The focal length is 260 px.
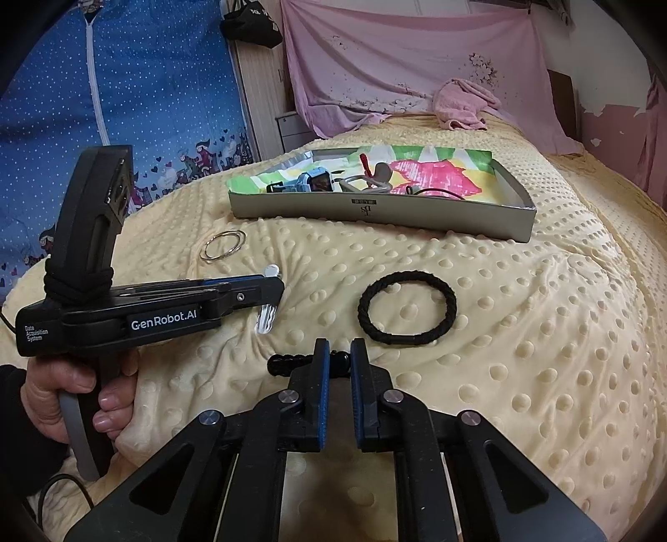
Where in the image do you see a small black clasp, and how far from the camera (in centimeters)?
(288, 362), 12.6 centimeters

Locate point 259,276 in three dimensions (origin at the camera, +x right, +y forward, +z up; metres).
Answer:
(-0.052, 0.173, 0.004)

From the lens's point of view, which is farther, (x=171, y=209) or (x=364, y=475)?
(x=171, y=209)

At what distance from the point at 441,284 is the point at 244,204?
0.788 ft

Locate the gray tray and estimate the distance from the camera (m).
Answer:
[384,214], 0.228 m

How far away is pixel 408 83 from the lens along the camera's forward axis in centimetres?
107.9

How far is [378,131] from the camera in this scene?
83.7cm

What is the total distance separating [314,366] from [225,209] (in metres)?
0.31

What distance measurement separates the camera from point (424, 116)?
101.9 centimetres

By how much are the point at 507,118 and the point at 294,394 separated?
4.641 ft

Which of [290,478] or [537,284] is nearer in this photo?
[290,478]

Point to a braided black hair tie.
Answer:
[406,308]

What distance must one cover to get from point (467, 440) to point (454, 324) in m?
0.09

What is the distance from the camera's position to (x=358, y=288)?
0.16 m

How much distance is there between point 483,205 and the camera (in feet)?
0.61

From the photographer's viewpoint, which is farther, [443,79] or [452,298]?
[443,79]

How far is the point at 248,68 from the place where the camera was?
1.02 meters

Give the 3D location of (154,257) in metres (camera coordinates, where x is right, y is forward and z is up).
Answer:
(-0.210, 0.244, 0.027)

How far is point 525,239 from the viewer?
0.19 meters

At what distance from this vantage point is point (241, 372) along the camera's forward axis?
0.13 metres
